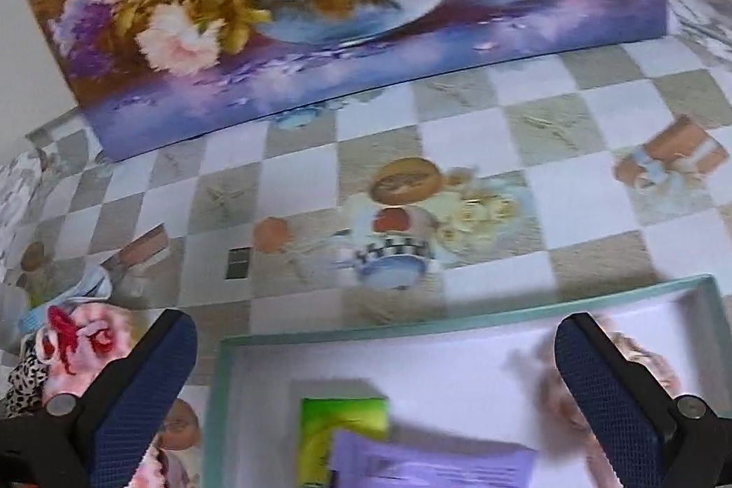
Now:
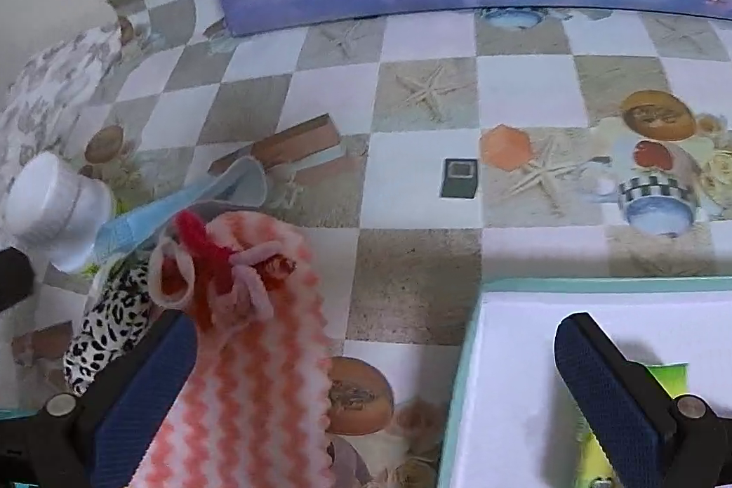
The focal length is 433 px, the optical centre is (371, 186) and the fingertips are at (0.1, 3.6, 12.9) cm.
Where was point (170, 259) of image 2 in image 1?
[45, 335]
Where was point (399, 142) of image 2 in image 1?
[203, 241]
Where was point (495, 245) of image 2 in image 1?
[259, 311]
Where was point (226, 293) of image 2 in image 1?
[74, 354]
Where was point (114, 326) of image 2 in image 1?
[25, 378]
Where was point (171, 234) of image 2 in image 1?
[47, 319]
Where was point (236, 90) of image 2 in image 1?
[111, 208]
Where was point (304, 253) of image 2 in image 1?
[125, 327]
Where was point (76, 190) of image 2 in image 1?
[1, 293]
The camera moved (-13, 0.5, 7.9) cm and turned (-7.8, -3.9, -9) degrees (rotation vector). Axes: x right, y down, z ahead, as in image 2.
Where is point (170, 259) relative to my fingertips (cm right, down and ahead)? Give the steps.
Same point in image 1: (45, 335)
Lens distortion: too large to triangulate
Depth ≈ 15.7 cm
Right of the camera ≈ -8.0 cm
Down from the camera ≈ 2.9 cm
From the fingertips = (right, down, depth) - fingertips = (-8.0, 2.9, 15.7) - (0.1, 3.6, 12.9) = (-8.1, -0.7, 2.8) cm
Between the fingers? no
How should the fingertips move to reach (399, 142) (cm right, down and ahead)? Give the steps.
Same point in image 1: (203, 241)
Lens distortion: too large to triangulate
Depth ≈ 25.7 cm
Right of the camera = (x - centre x) * depth / focal length = (399 - 371) * 25.7 / 433 = 1.7 cm
Down from the camera = (y - centre y) * depth / focal length = (142 - 186) * 25.7 / 433 = -2.6 cm
From the fingertips = (right, down, depth) - fingertips = (1.7, -2.6, 25.7) - (0.1, 3.6, 12.9) = (1.6, -6.2, 12.8) cm
Between the fingers? no
